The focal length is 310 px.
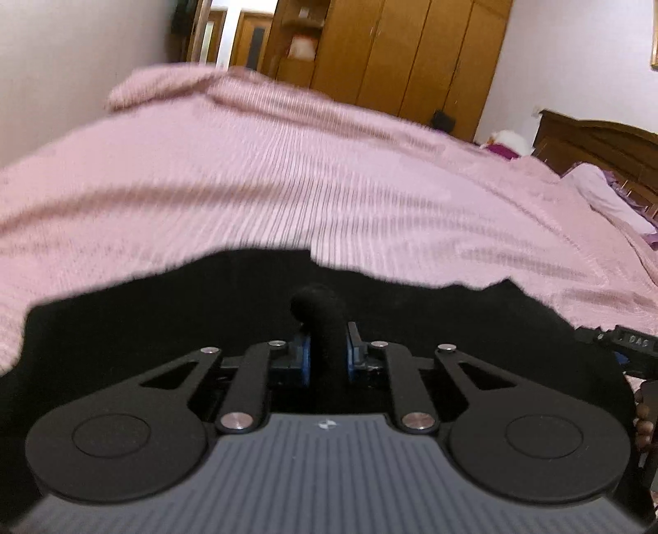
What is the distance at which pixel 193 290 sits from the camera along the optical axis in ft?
0.63

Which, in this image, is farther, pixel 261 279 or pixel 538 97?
pixel 538 97

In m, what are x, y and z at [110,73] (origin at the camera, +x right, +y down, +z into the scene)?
(-1.513, -1.299, 1.444)

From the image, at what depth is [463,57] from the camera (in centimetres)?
214.9

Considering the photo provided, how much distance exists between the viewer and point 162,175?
0.30m

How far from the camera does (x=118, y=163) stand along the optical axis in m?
0.33

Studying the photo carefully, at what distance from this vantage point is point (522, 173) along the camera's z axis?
3.714 ft

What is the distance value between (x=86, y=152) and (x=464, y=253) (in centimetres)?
57.6

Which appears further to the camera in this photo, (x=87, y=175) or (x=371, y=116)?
(x=371, y=116)

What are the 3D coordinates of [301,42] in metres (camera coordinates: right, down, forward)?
(-0.231, -1.908, 2.222)

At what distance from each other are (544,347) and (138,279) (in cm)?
35.2

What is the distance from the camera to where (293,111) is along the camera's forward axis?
804mm

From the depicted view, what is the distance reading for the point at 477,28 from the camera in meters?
1.97

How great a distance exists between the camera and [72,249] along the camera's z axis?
0.20 m

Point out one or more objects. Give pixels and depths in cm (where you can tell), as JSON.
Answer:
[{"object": "wooden wardrobe", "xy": [411, 49], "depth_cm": 213.6}, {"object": "pink checked bedspread", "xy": [329, 185], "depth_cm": 40.6}, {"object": "pillow", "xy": [605, 193]}]

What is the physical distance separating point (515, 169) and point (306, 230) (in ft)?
4.05

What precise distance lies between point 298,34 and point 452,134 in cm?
171.1

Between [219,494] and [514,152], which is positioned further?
[514,152]
